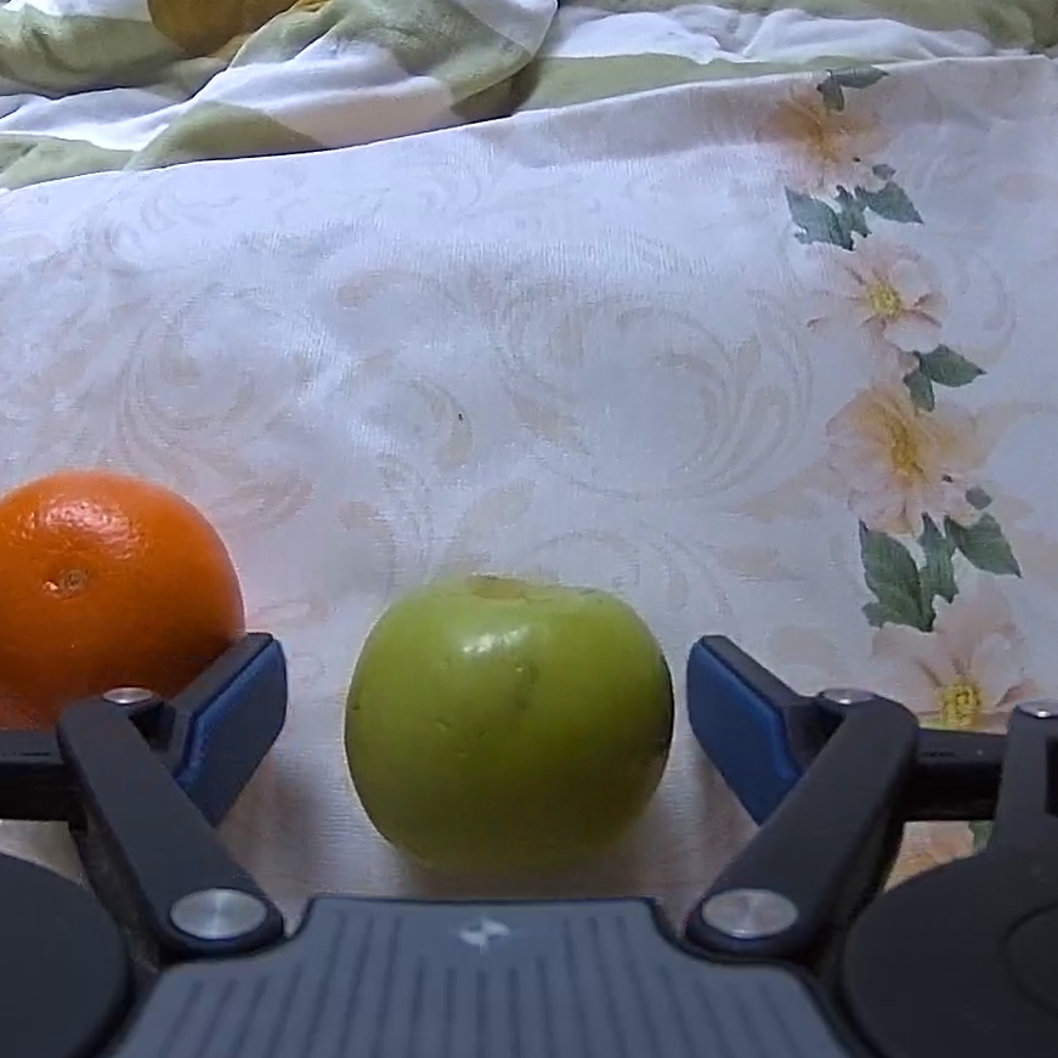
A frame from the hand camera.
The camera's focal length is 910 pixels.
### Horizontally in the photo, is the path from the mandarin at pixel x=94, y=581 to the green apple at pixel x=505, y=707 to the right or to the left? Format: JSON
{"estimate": "right"}

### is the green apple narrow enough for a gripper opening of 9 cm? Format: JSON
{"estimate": true}

